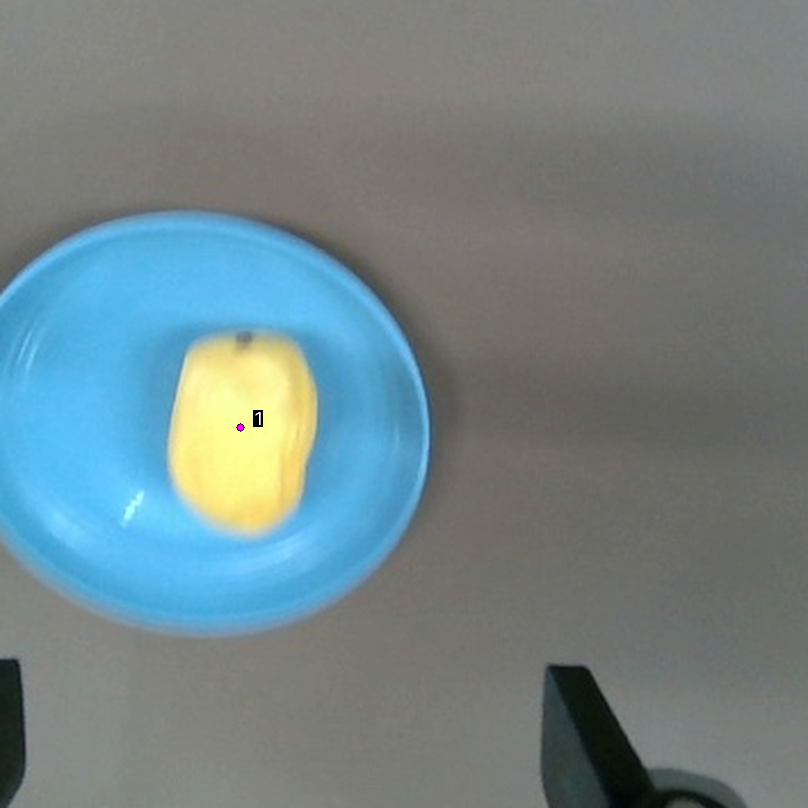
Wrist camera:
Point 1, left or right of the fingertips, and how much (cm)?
Something like 3.1 cm to the left.
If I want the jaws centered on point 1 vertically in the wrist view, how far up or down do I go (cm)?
Looks like 1.2 cm up.
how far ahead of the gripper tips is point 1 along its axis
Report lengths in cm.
Approx. 19.1 cm.
